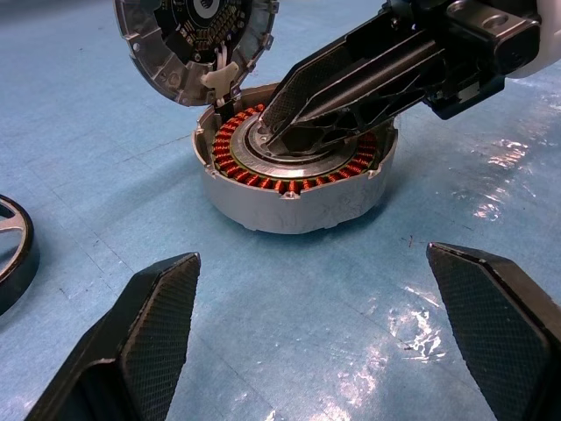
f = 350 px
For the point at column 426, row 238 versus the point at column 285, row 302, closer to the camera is the point at column 285, row 302.
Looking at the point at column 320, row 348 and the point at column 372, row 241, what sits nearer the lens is the point at column 320, row 348.
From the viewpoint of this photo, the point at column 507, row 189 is 18.8 cm away.
